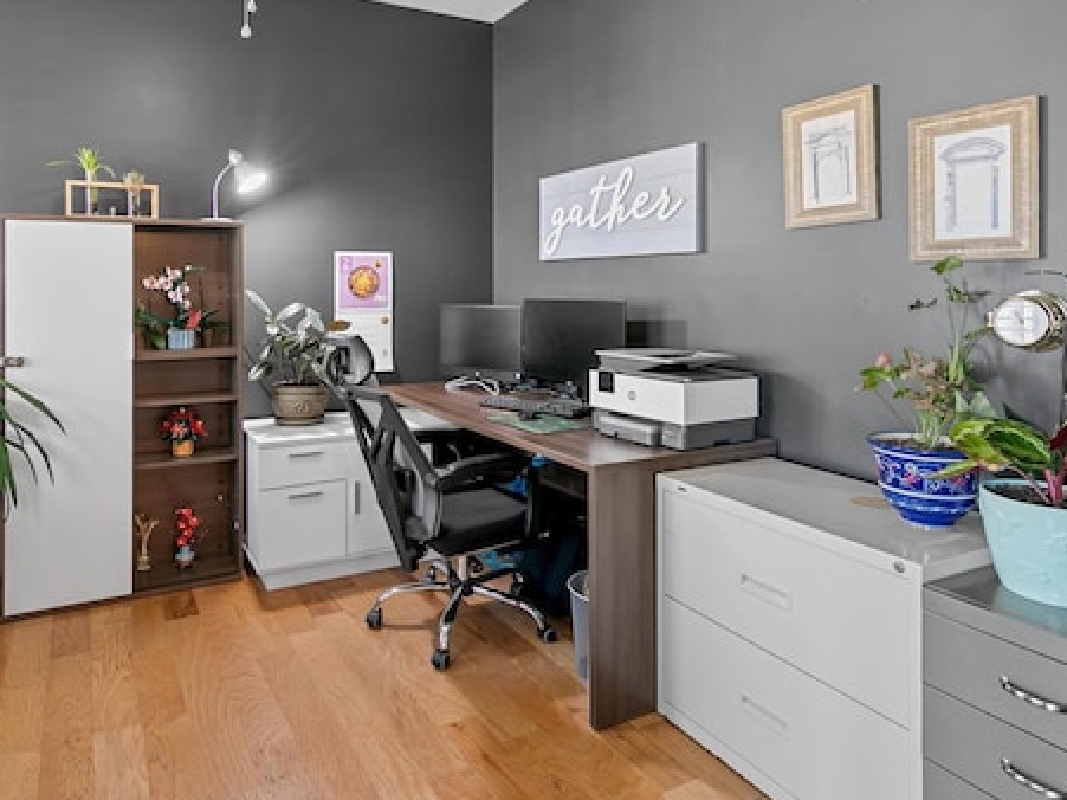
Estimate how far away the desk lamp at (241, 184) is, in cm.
331.1
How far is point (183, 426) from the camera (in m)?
3.154
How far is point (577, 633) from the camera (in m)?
2.238
